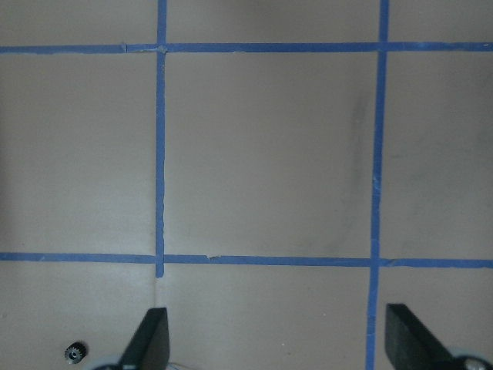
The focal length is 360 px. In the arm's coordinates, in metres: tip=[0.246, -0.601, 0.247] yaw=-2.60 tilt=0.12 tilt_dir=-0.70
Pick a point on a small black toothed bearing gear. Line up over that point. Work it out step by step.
Small black toothed bearing gear: at (75, 351)
Where the gripper would land: (268, 235)
Gap right in the image: about -0.229 m
Gap up in the image: about -0.132 m
Image right, in the arm's axes = (cos(yaw), sin(yaw)) = (cos(-2.60), sin(-2.60)) = (-0.857, -0.516)
Image up, in the arm's axes = (-sin(yaw), cos(yaw)) = (0.516, -0.857)
Move = gap right * image right + gap up * image up = -0.229 * (-0.857, -0.516) + (-0.132) * (0.516, -0.857) = (0.128, 0.231) m
Target = tip + move = (0.246, -0.601) + (0.128, 0.231) = (0.374, -0.370) m
Length of the move = sqrt(0.128^2 + 0.231^2) = 0.264 m
Lined up to begin with (within 0.02 m)? 0.264 >= 0.02, so no
